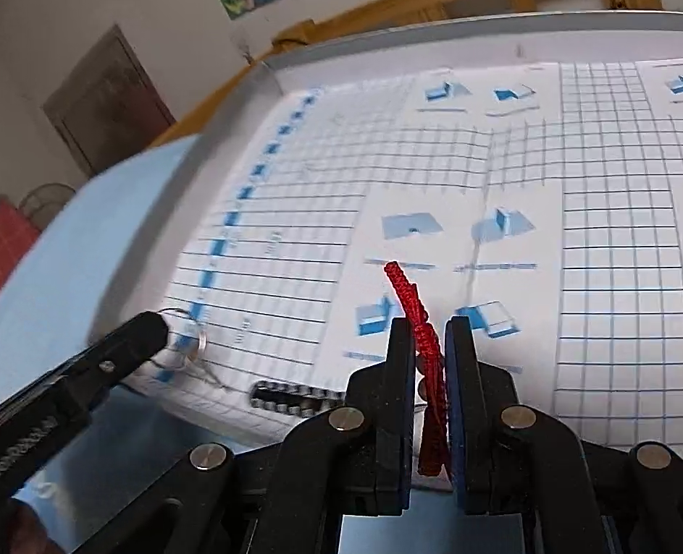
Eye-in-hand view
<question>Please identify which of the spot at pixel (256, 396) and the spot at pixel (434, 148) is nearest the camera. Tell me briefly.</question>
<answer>The spot at pixel (256, 396) is closest.</answer>
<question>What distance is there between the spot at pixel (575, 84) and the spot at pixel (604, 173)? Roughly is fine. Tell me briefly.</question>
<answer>Roughly 7cm.</answer>
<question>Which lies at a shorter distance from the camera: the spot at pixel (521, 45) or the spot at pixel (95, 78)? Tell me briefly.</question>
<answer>I'd say the spot at pixel (521, 45).</answer>
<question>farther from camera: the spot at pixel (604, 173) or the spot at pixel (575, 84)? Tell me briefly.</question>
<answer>I'd go with the spot at pixel (575, 84).</answer>
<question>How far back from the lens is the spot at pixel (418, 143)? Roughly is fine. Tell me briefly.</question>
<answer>Around 23cm.</answer>
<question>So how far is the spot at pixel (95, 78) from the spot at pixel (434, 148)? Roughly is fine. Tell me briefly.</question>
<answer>Just about 176cm.</answer>
